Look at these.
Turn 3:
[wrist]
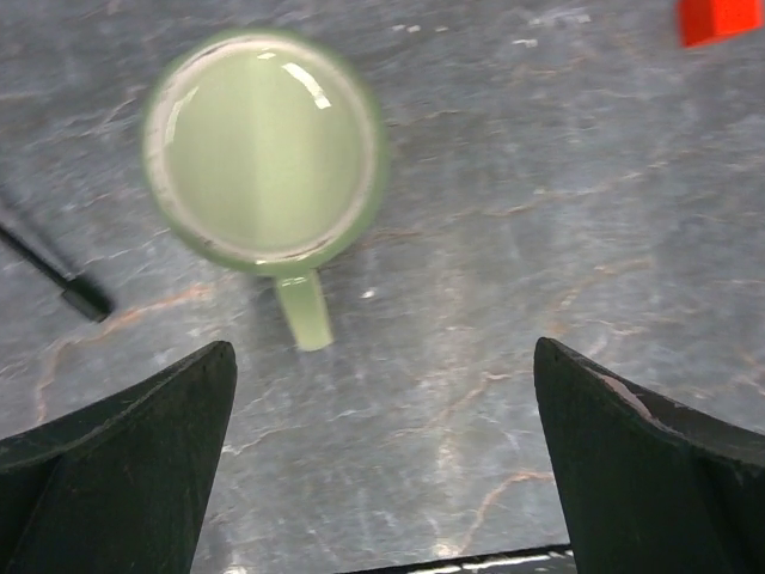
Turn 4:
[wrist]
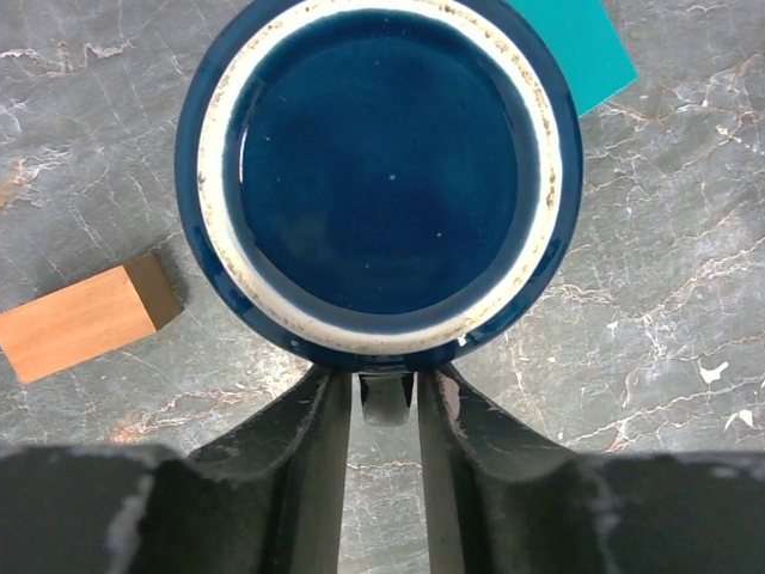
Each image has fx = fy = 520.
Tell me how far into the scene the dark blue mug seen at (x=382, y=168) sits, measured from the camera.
The camera is 10.2 centimeters from the dark blue mug seen at (x=382, y=168).
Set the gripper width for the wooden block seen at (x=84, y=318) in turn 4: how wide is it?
2.4 centimeters or so.
